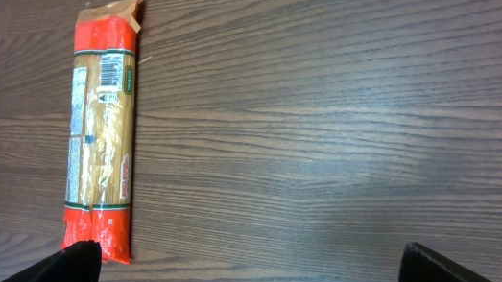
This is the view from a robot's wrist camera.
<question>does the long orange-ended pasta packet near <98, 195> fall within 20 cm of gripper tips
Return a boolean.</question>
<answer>False</answer>
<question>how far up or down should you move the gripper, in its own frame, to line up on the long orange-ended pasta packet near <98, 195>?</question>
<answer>Down 12.8 cm</answer>
